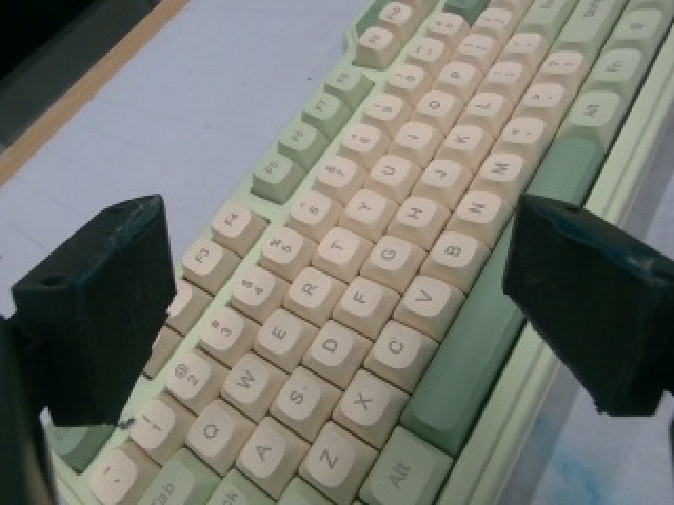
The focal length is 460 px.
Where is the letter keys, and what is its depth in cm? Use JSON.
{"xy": [365, 285], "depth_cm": 15.5}
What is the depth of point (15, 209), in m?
0.326
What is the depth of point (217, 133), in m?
0.289
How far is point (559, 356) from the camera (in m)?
0.089
